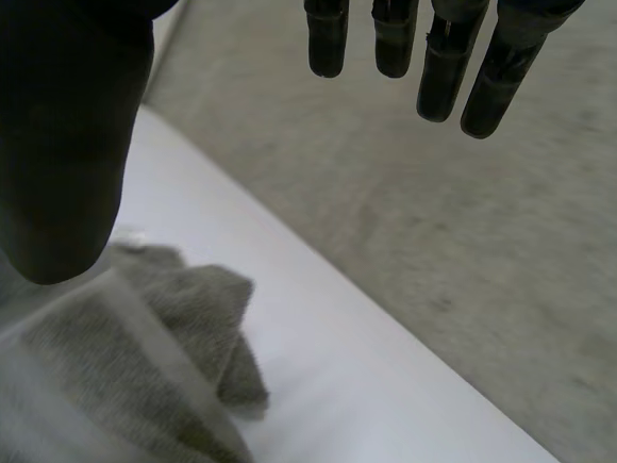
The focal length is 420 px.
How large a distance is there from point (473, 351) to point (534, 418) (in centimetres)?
11.9

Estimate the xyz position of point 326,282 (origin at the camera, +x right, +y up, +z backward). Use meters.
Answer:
(0.028, -0.080, -0.665)

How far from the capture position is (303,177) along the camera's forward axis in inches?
29.91

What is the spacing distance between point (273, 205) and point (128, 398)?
0.573 metres

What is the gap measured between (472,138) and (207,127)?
1.714ft

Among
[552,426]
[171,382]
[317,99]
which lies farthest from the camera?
[317,99]

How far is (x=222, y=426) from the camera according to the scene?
258 mm

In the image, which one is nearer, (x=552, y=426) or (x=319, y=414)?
(x=319, y=414)

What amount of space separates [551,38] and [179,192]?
23.04 inches

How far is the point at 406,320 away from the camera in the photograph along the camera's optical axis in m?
0.676

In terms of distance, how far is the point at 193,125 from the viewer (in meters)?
0.886

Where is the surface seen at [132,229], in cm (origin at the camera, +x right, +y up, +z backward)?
(-22.7, 0.3, -54.2)

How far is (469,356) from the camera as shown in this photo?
0.633 meters

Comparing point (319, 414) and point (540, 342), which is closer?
point (319, 414)

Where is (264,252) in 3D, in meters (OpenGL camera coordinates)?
(-0.068, -0.033, -0.648)

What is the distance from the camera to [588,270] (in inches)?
21.82

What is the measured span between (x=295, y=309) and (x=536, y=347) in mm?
346

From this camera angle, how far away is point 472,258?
625mm

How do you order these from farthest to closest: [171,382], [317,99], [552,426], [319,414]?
[317,99] → [552,426] → [319,414] → [171,382]

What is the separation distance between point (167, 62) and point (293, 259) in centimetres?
56.2

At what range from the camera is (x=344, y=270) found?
727mm

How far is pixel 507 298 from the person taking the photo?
604 millimetres

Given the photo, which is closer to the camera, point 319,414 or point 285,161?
point 319,414
